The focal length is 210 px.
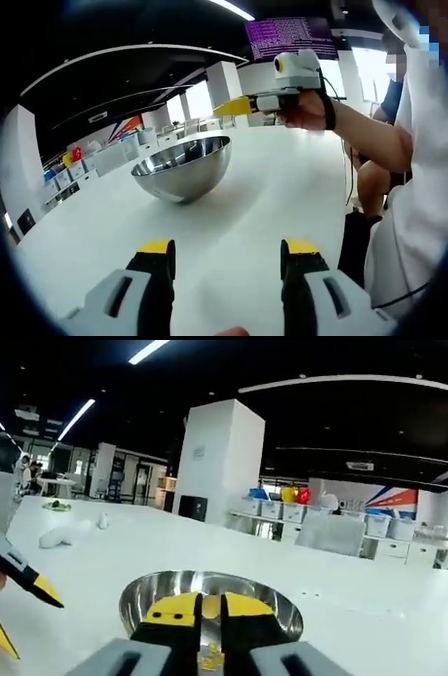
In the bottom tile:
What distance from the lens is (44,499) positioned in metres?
1.06

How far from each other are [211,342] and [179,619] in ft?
8.95

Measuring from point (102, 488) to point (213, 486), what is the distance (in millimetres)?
4043

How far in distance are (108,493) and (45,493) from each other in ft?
6.41

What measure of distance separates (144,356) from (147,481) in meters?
3.77

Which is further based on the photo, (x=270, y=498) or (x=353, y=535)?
(x=270, y=498)

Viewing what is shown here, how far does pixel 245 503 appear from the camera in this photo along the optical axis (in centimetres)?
283.1

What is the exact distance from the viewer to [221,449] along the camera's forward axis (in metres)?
2.96

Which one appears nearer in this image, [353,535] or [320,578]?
[320,578]

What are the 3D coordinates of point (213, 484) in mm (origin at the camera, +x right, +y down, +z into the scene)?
(-147, -339, 2974)

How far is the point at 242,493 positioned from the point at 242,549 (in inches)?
95.07

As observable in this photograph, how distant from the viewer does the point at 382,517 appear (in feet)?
5.60

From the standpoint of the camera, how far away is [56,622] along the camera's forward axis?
18.5cm

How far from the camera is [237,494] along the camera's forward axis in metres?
3.15

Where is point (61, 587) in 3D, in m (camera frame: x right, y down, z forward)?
(-0.295, 0.156, 0.272)

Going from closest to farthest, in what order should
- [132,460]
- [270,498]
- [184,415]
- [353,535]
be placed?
[353,535]
[270,498]
[184,415]
[132,460]

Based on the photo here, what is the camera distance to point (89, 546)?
532 mm

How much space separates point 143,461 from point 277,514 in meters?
4.30

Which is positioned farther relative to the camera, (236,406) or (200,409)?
(200,409)

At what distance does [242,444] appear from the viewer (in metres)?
3.12

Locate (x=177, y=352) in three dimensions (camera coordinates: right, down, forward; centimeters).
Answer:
(-58.2, -205.4, 209.7)

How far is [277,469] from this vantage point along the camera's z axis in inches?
243.67

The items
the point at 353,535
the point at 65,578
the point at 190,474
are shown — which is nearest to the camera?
the point at 65,578
